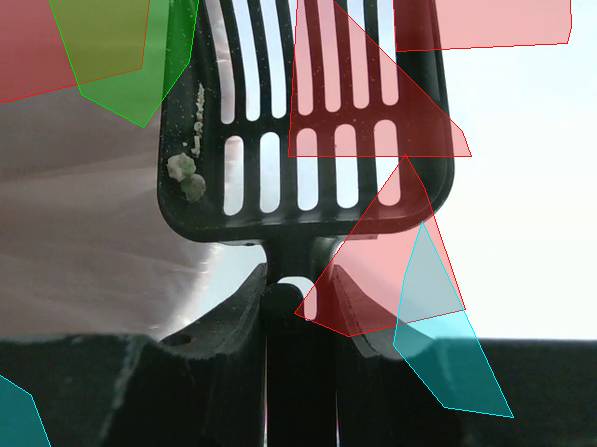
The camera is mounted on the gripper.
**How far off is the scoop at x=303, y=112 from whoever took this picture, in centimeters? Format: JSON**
{"answer_cm": 14.1}

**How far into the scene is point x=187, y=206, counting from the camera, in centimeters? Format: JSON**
{"answer_cm": 13.4}

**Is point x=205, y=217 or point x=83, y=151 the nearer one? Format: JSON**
{"answer": "point x=205, y=217"}

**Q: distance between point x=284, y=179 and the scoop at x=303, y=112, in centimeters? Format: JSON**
{"answer_cm": 2.8}

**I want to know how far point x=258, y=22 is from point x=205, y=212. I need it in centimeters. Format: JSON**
{"answer_cm": 7.3}

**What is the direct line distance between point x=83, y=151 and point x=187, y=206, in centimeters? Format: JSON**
{"answer_cm": 8.0}

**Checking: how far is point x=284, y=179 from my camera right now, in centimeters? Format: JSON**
{"answer_cm": 13.9}

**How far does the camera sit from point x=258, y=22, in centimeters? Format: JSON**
{"answer_cm": 13.5}

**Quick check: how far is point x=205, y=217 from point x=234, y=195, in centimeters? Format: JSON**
{"answer_cm": 1.5}

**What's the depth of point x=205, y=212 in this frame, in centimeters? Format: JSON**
{"answer_cm": 13.7}

